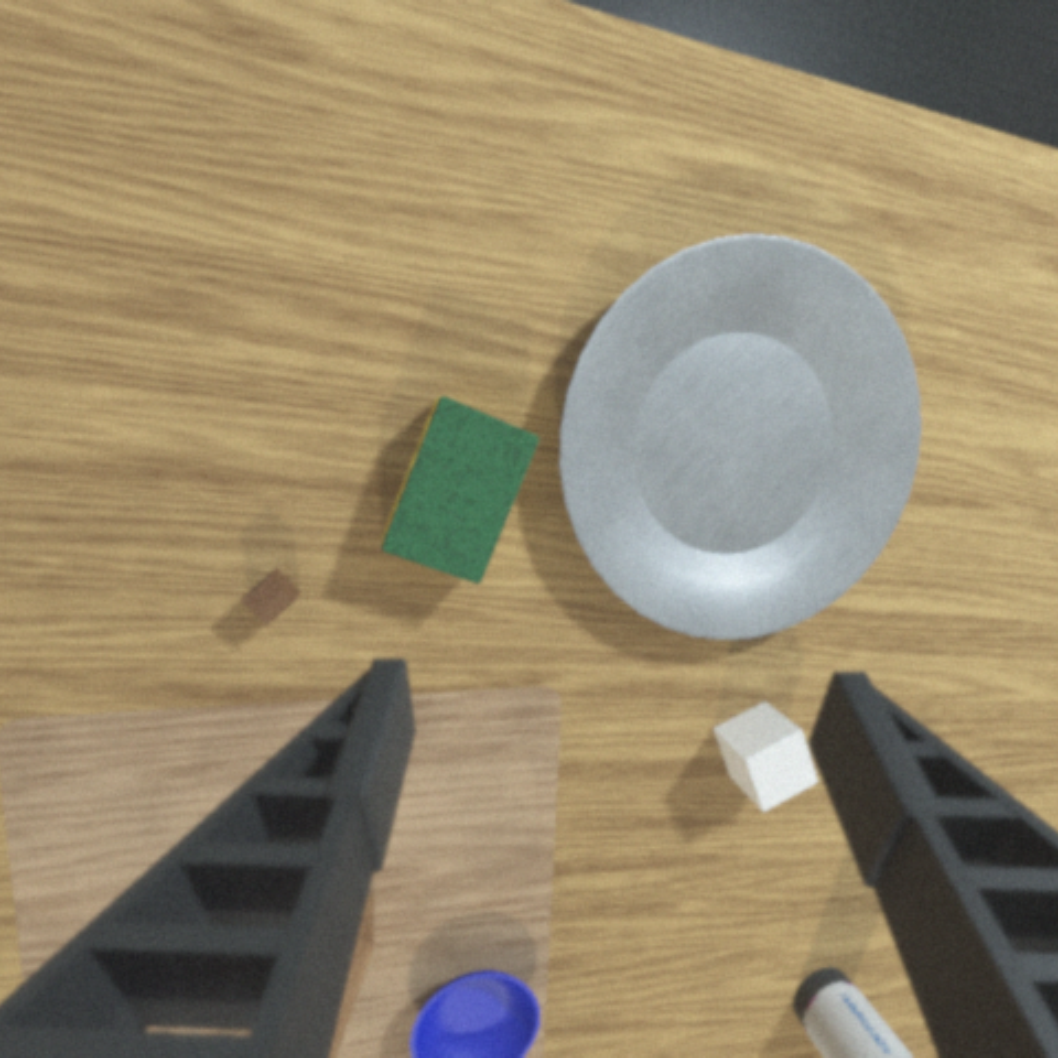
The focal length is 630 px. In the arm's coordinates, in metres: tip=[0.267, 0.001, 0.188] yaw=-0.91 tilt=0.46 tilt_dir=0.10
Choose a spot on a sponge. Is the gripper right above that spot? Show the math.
Sponge: pixel (459, 490)
Going straight down, the gripper lands at: (452, 494)
Offset right in the image ≈ 0.004 m
Offset up in the image ≈ 0.002 m
Image right, in the arm's axes = (cos(yaw), sin(yaw)) = (cos(-0.91), sin(-0.91)) = (0.614, -0.790)
Image up, in the arm's axes = (-sin(yaw), cos(yaw)) = (0.790, 0.614)
Move = offset right * image right + offset up * image up = 0.004 * (0.614, -0.790) + 0.002 * (0.790, 0.614) = (0.004, -0.002) m
Target = tip + move = (0.267, 0.001) + (0.004, -0.002) = (0.271, -0.001) m
Length of the move = sqrt(0.004^2 + (-0.002)^2) = 0.004 m
Lined up (within 0.02 m)? 0.004 < 0.02, so yes
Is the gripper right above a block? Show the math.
Block: pixel (272, 596)
Going straight down, the gripper lands at: (452, 494)
Offset right in the image ≈ -0.098 m
Offset up in the image ≈ -0.058 m
Image right, in the arm's axes = (cos(yaw), sin(yaw)) = (cos(-0.91), sin(-0.91)) = (0.614, -0.790)
Image up, in the arm's axes = (-sin(yaw), cos(yaw)) = (0.790, 0.614)
Move = offset right * image right + offset up * image up = -0.098 * (0.614, -0.790) + (-0.058) * (0.790, 0.614) = (-0.106, 0.042) m
Target = tip + move = (0.267, 0.001) + (-0.106, 0.042) = (0.161, 0.043) m
Length of the move = sqrt((-0.106)^2 + 0.042^2) = 0.114 m
Lined up (within 0.02 m)? 0.114 >= 0.02, so no
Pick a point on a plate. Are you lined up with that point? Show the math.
Plate: pixel (741, 437)
Going straight down, the gripper lands at: (452, 494)
Offset right in the image ≈ 0.195 m
Offset up in the image ≈ 0.032 m
Image right, in the arm's axes = (cos(yaw), sin(yaw)) = (cos(-0.91), sin(-0.91)) = (0.614, -0.790)
Image up, in the arm's axes = (-sin(yaw), cos(yaw)) = (0.790, 0.614)
Move = offset right * image right + offset up * image up = 0.195 * (0.614, -0.790) + 0.032 * (0.790, 0.614) = (0.145, -0.134) m
Target = tip + move = (0.267, 0.001) + (0.145, -0.134) = (0.412, -0.133) m
Length of the move = sqrt(0.145^2 + (-0.134)^2) = 0.197 m
Lined up (within 0.02 m)? 0.197 >= 0.02, so no
